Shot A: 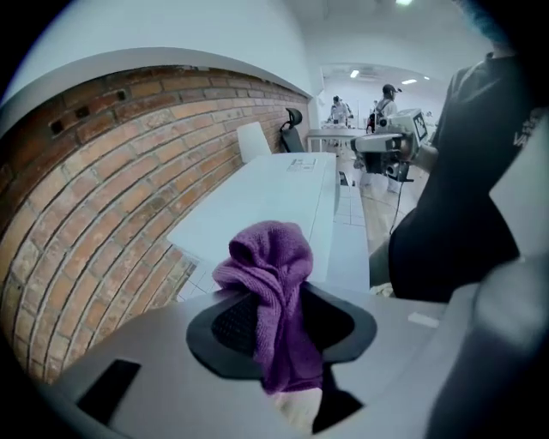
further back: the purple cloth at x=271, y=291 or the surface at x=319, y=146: the surface at x=319, y=146
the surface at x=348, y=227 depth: 46.8 cm
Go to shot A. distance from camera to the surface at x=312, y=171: 29.9 cm
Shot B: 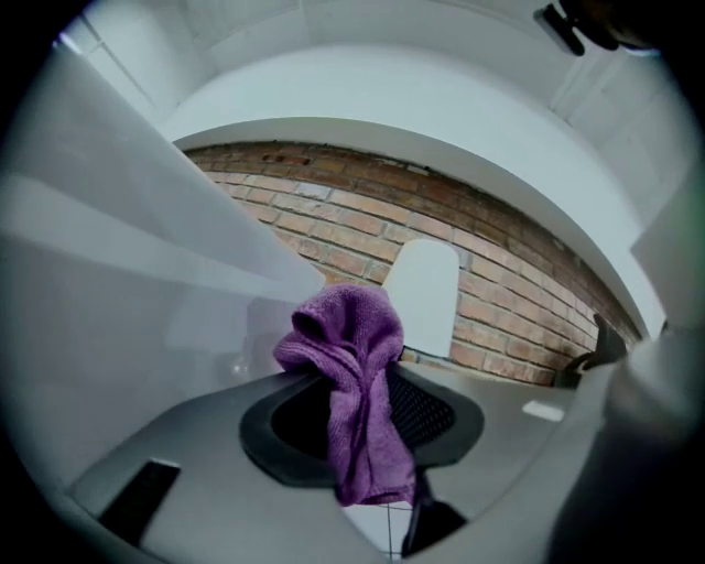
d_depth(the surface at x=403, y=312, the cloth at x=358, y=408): 15.4 cm
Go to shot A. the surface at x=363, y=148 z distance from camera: 19.0 cm
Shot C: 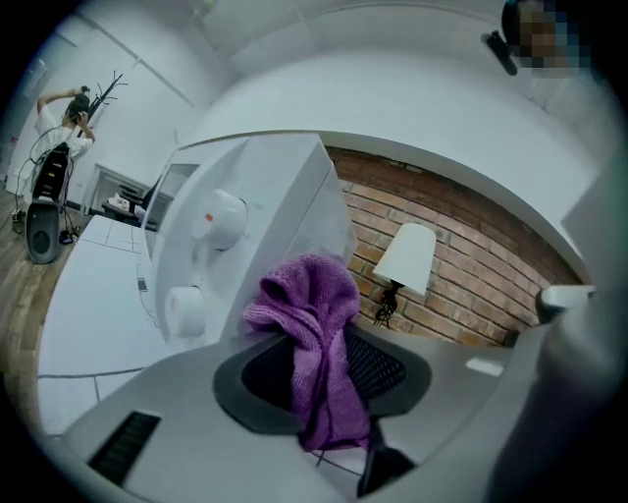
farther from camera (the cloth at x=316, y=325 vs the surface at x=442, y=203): the surface at x=442, y=203
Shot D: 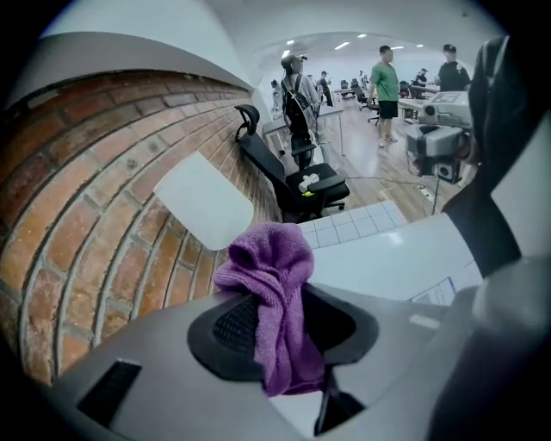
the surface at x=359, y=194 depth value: 136.2 cm
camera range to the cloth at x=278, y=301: 9.0 cm
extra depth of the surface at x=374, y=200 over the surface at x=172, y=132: 95.8 cm
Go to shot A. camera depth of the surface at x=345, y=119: 285.0 cm
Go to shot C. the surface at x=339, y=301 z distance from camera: 10.3 cm
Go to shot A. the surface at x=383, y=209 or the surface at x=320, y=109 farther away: the surface at x=320, y=109
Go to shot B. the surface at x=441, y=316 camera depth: 22.6 cm
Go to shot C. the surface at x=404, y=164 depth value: 54.0 cm
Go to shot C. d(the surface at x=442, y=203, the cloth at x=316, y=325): 66.0 cm
